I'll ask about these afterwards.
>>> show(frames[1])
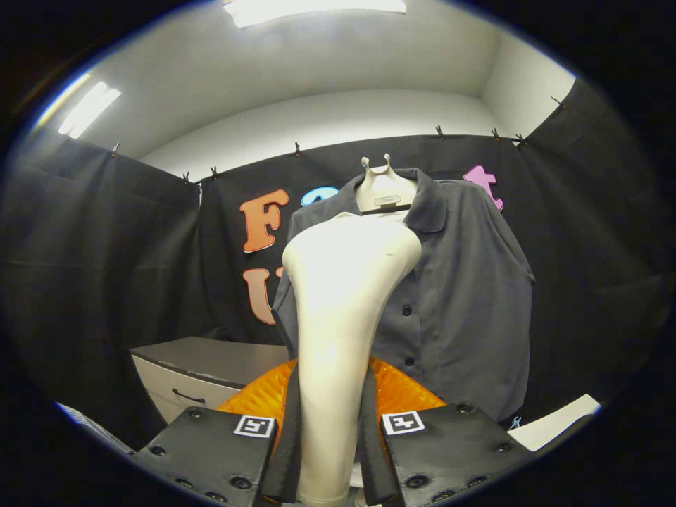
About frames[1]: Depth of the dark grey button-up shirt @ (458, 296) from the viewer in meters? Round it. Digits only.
0.33
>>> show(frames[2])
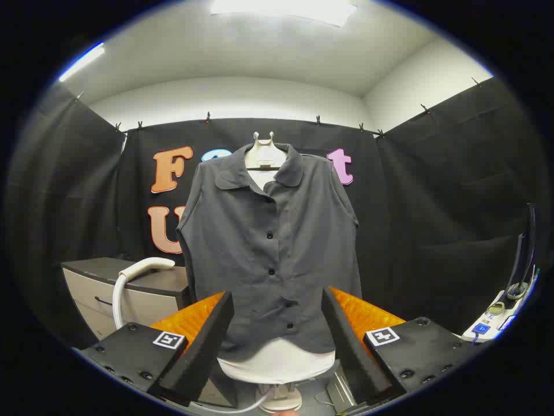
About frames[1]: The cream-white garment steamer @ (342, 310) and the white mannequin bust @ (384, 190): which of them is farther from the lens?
white mannequin bust
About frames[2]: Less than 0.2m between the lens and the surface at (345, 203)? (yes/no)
No
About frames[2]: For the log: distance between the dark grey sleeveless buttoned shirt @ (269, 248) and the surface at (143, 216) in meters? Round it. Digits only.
1.02
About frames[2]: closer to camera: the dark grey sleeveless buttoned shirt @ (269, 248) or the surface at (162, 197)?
dark grey sleeveless buttoned shirt @ (269, 248)
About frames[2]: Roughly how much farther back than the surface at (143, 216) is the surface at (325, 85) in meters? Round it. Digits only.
1.11
